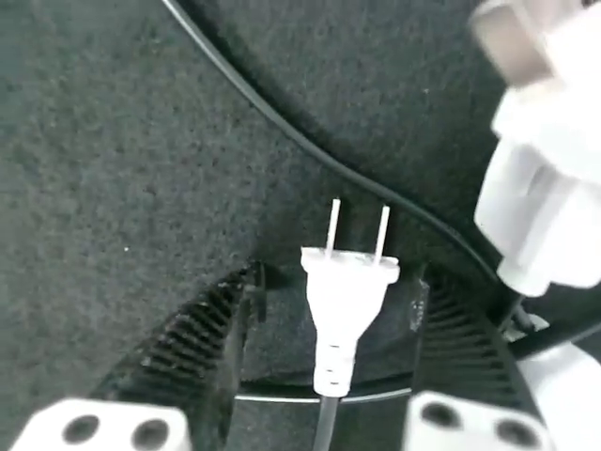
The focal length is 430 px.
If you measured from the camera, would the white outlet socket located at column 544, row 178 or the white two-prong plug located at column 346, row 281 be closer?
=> The white outlet socket.
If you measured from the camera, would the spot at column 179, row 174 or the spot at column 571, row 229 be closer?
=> The spot at column 571, row 229.
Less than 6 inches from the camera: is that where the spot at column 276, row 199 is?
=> Yep.
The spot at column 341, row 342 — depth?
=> ~4.6 inches.
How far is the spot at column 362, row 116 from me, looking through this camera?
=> ~4.0 inches.
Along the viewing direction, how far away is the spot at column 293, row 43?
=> ~3.8 inches.
